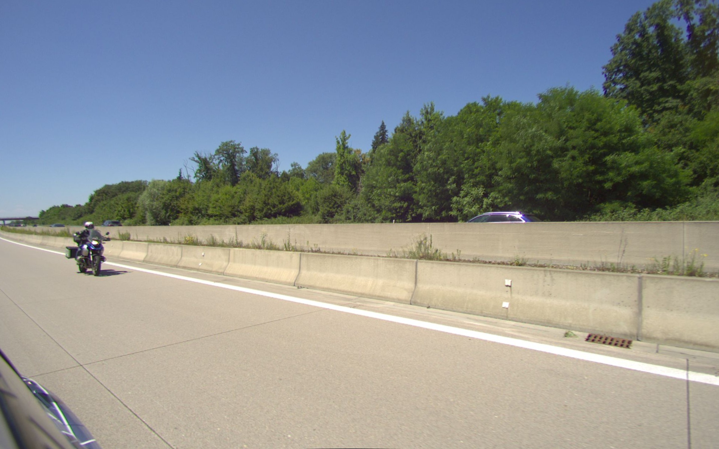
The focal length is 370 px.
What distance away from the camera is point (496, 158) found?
94.4ft

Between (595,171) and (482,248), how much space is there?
2401 cm

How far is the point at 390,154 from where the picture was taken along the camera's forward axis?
117ft

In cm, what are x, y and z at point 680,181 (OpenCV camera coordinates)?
(2240, -278, 2562)

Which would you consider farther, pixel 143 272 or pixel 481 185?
pixel 481 185

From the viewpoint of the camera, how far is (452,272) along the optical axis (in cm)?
675

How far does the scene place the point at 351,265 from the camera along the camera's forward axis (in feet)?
27.6

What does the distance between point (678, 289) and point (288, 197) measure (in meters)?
49.8

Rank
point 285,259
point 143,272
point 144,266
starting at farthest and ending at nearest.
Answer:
point 144,266, point 143,272, point 285,259

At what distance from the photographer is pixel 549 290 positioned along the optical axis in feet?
18.8

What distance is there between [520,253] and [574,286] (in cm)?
267

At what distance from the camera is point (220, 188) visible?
71.2 m

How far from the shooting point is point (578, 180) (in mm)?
25793

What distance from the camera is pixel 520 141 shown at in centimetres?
2839

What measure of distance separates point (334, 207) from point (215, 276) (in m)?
31.8

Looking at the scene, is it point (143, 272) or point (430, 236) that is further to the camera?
point (143, 272)

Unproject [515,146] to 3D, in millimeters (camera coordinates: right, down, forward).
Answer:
(11747, -5432, 27141)

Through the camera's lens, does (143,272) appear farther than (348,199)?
No

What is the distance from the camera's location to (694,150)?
99.1 ft

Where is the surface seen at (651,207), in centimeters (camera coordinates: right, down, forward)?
(2205, -113, 2770)

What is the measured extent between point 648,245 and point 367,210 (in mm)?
34089

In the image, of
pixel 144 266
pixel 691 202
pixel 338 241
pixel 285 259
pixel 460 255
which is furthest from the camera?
pixel 691 202

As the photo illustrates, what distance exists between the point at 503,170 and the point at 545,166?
2934 mm
